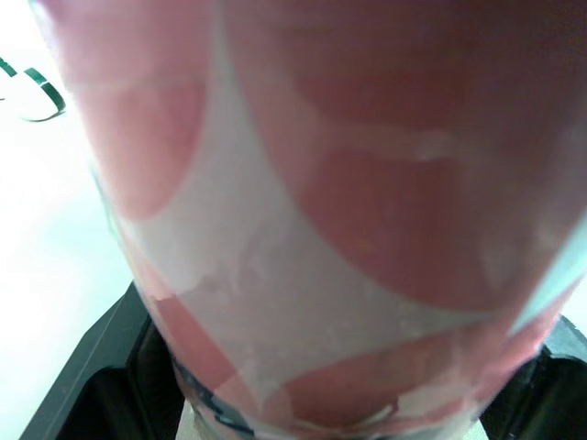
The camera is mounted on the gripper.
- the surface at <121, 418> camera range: 2.5 in
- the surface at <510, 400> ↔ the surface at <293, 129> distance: 2.5 in
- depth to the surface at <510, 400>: 2.6 in
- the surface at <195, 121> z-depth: 1.6 in
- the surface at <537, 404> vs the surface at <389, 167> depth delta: 0.9 in
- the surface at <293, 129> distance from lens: 1.5 in
